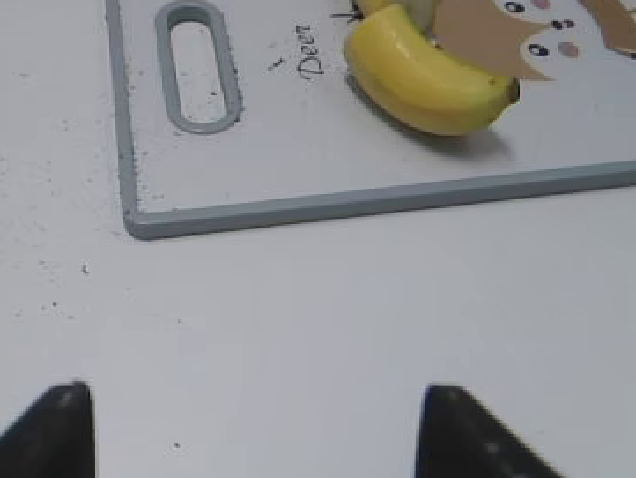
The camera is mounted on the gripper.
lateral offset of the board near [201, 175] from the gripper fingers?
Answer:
22mm to the left
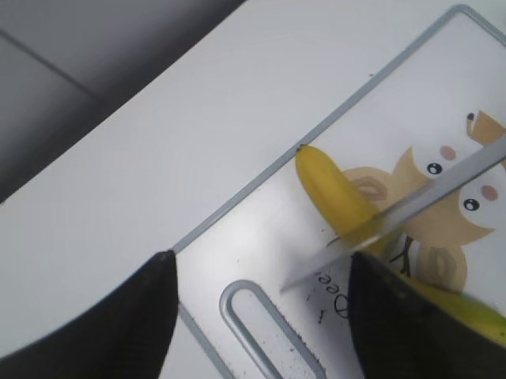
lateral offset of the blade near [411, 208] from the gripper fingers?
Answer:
116mm to the right
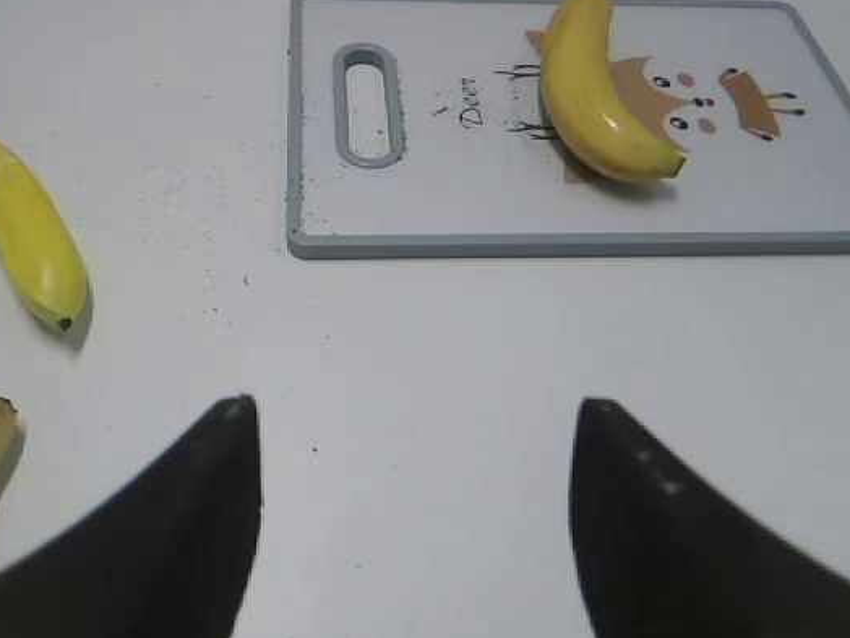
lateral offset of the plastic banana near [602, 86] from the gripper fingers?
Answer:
108mm to the right
